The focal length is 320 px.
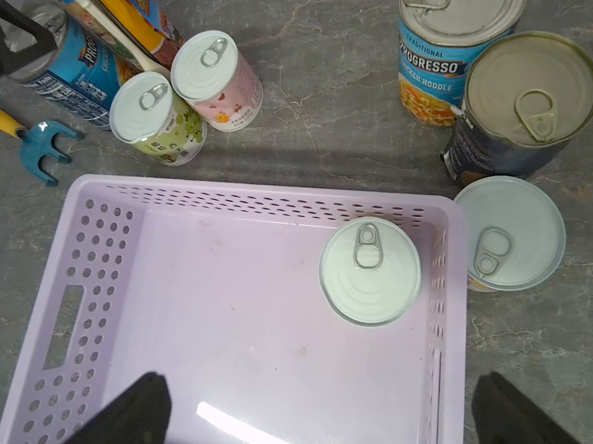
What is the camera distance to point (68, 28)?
31.3cm

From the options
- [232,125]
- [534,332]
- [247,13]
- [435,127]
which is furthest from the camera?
[247,13]

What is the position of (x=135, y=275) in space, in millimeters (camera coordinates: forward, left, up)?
(364, 172, -53)

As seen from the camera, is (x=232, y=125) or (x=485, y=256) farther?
(x=232, y=125)

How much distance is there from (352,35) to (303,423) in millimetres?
366

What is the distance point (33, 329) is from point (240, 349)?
171mm

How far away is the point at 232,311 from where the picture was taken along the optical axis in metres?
0.325

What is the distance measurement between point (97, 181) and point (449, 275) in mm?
302

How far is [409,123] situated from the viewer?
314mm

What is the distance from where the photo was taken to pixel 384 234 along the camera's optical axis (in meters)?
0.236

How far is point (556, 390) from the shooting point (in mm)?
239

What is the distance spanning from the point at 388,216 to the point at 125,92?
0.294m

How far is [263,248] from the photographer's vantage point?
0.328 metres

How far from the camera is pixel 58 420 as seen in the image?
315 millimetres

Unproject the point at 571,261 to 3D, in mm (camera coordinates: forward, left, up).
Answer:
(252, -223, -30)

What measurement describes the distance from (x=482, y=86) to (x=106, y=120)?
389 mm

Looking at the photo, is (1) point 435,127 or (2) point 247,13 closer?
(1) point 435,127

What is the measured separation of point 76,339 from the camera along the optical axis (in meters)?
0.320

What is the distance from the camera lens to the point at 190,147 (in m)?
0.365

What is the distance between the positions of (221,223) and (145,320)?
0.122m

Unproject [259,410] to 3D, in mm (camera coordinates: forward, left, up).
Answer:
(299, 32, -157)

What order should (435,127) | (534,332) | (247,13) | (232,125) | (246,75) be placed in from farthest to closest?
(247,13) → (232,125) → (246,75) → (435,127) → (534,332)

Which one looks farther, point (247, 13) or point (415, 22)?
point (247, 13)
